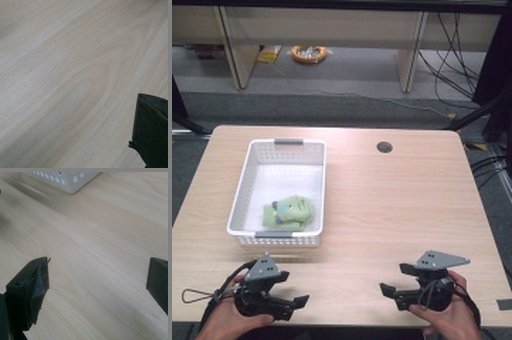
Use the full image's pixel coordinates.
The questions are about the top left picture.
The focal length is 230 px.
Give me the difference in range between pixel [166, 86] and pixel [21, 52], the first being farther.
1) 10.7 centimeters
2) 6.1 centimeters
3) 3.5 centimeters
3
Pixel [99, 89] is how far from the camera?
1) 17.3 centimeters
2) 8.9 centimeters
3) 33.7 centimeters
1
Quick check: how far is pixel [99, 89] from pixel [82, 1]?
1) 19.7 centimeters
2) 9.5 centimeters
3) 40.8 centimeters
2
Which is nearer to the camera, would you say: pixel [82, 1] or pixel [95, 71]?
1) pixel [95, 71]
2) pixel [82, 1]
1
